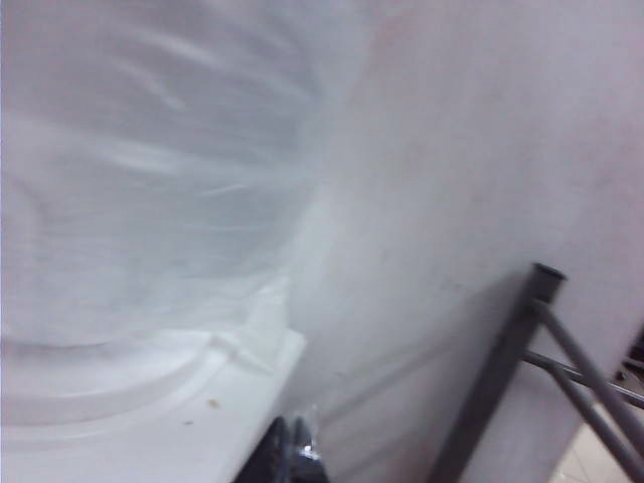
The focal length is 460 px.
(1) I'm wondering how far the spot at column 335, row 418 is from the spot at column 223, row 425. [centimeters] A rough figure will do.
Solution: They're about 20 centimeters apart.
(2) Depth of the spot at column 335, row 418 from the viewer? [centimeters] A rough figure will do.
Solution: About 43 centimeters from the camera.
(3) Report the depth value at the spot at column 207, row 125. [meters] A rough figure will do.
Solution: Roughly 0.16 meters.
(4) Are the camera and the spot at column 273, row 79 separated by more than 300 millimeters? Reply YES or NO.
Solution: NO
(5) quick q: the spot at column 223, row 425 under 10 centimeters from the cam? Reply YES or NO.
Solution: NO
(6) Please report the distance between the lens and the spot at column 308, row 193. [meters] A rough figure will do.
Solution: That's 0.25 meters.
